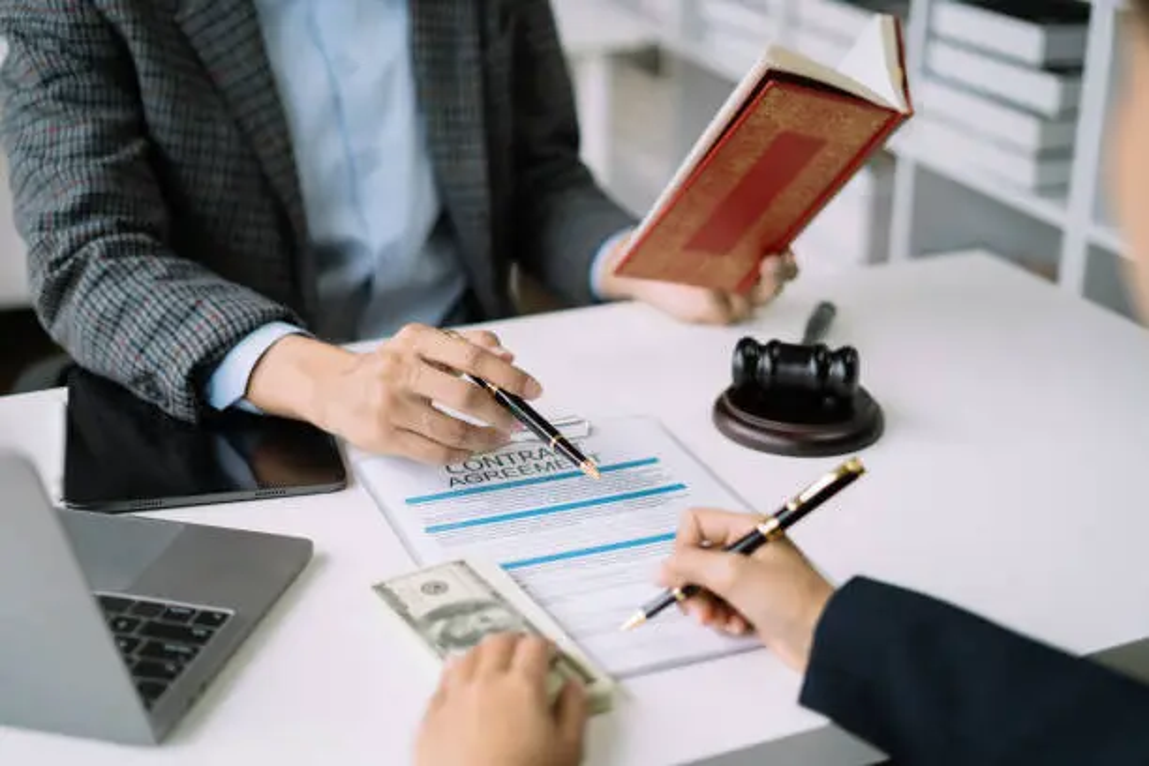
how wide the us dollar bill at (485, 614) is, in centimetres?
6.0 centimetres
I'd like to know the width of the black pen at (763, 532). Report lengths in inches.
0.4 inches
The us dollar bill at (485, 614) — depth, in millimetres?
1145 millimetres
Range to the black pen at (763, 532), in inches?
45.6 inches
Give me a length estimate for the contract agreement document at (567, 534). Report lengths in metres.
0.257 metres
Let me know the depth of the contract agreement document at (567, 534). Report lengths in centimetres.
123.3 centimetres
